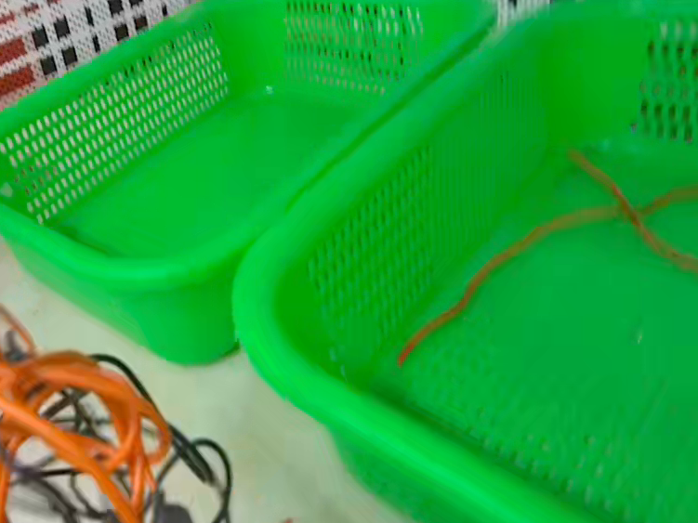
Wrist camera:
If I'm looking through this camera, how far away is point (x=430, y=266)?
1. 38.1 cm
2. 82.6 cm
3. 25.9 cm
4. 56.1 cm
1
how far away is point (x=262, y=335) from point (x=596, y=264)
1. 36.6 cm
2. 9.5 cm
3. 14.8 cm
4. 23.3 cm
4
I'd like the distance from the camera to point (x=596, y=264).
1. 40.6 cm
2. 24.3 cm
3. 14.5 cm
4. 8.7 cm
1
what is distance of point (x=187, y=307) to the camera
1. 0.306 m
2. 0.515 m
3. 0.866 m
1
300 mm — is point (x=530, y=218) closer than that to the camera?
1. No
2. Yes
1
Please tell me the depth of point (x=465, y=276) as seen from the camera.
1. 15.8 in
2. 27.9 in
1
